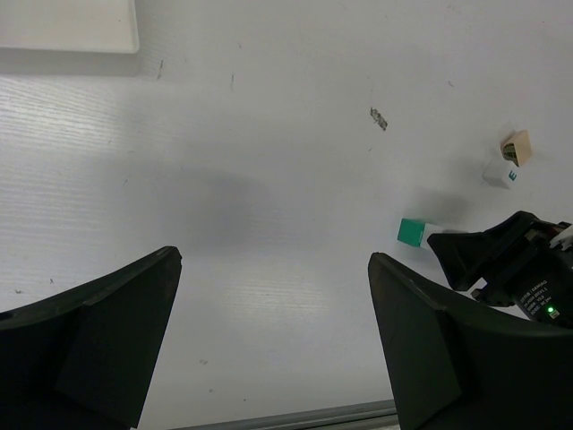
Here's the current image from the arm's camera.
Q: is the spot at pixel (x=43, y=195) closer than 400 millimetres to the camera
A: Yes
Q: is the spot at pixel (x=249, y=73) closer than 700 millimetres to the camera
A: Yes
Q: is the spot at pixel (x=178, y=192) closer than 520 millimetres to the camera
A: Yes
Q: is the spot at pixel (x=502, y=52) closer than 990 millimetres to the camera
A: Yes
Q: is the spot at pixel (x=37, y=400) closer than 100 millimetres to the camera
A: Yes
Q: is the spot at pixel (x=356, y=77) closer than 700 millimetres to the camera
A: Yes
